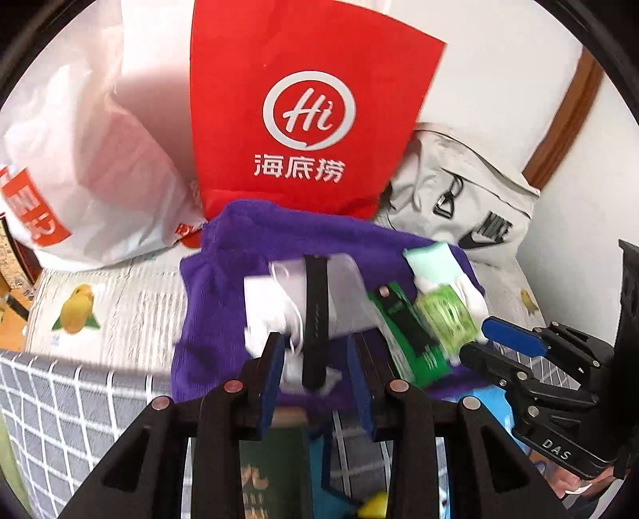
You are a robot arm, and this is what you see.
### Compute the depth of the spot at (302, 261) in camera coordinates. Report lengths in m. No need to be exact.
0.24 m.

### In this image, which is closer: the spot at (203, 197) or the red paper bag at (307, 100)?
The red paper bag at (307, 100).

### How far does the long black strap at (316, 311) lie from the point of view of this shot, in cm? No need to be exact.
21 cm.

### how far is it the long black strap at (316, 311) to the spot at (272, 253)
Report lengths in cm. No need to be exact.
10 cm.

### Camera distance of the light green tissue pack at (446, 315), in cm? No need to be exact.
23 cm.

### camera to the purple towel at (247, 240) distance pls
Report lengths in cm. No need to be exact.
26 cm.

